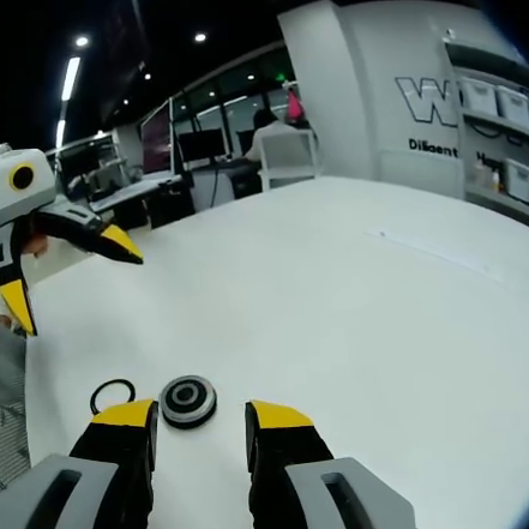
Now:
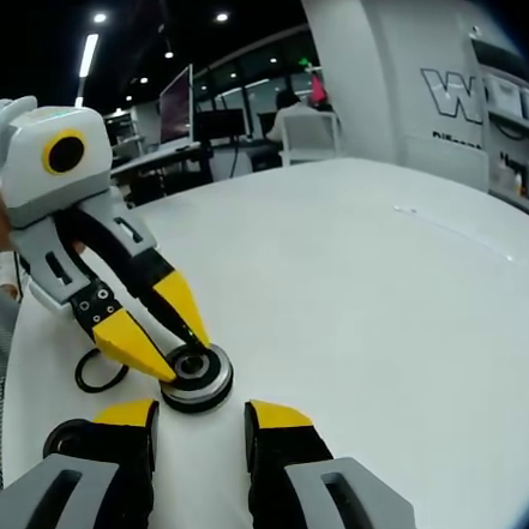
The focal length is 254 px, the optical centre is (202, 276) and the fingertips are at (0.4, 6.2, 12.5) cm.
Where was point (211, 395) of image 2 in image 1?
[200, 414]
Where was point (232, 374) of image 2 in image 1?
[215, 399]
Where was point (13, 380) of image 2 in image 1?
[31, 410]
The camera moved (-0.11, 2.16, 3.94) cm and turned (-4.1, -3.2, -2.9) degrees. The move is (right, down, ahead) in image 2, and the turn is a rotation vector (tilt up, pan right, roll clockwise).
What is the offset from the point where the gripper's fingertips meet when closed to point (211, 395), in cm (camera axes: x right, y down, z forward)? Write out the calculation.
Match in image 1: (200, 414)
Lens distortion: too large to triangulate
Estimated depth ≈ 12.1 cm
Right of the camera ≈ 0.5 cm
Down from the camera ≈ 6.1 cm
Offset = (right, down, depth) - fingertips = (0.5, 6.1, 12.1) - (0.4, 6.2, 12.5) = (0.1, -0.1, -0.4) cm
Is that point where the fingertips would close? yes
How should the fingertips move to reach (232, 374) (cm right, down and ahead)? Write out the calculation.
Match in image 1: (215, 399)
Lens distortion: too large to triangulate
Estimated depth ≈ 13.4 cm
Right of the camera ≈ 1.6 cm
Down from the camera ≈ 5.5 cm
Offset = (right, down, depth) - fingertips = (1.6, 5.5, 13.4) - (0.4, 6.2, 12.5) = (1.2, -0.7, 0.9) cm
Is that point where the fingertips would close? maybe
